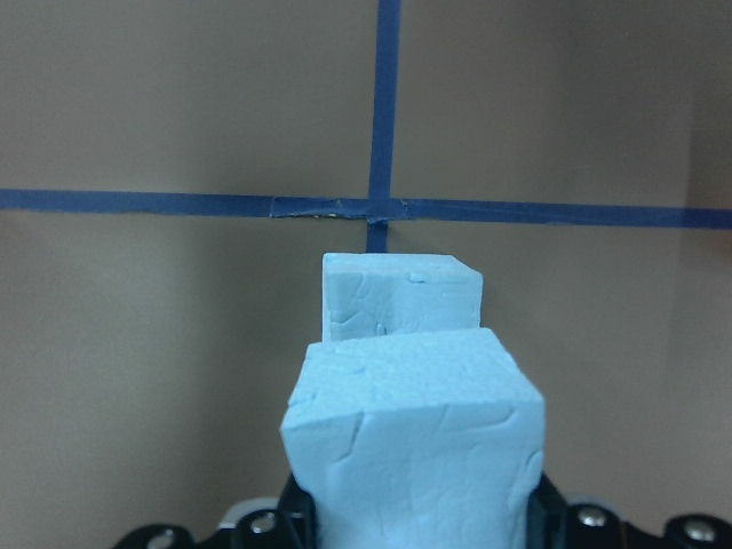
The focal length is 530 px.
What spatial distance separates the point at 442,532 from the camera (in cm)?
10.6

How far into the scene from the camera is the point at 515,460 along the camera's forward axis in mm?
120

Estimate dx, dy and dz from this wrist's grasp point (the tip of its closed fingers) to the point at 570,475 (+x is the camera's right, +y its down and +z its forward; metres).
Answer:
(0.093, 0.047, 0.119)

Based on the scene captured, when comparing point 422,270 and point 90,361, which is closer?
point 422,270

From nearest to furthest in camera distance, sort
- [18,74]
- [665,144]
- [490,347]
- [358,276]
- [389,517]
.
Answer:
1. [389,517]
2. [490,347]
3. [358,276]
4. [18,74]
5. [665,144]

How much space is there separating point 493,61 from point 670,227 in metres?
0.119

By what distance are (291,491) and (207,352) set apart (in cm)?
14.9

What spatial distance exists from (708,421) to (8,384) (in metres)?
0.354

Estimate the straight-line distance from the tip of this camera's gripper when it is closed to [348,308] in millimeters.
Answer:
63

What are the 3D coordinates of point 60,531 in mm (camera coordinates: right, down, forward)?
(-156, 128, 266)

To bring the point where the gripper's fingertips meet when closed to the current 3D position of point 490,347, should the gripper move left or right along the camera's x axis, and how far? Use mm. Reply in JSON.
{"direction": "right", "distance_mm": 21}

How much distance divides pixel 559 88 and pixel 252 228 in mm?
157

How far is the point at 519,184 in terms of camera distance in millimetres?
252

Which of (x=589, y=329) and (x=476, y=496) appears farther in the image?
(x=589, y=329)

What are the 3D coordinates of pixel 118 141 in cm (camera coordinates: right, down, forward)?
(-11.2, -6.1, 23.8)

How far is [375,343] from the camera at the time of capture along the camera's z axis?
0.154 m

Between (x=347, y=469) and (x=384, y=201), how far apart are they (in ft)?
0.501

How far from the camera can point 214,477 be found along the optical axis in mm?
267

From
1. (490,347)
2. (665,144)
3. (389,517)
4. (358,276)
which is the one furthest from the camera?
(665,144)

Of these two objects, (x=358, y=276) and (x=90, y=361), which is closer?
(x=358, y=276)

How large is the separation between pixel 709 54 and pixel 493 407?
0.751 ft

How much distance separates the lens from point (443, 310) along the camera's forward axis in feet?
0.655

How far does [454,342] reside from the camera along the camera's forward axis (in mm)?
151

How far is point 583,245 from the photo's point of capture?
25.9cm

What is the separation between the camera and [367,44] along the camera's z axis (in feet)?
0.780

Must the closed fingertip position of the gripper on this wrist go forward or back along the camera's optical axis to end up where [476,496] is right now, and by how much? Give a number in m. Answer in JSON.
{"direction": "back", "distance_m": 0.039}

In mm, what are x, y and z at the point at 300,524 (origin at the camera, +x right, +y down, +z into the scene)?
(-14, 50, 108)
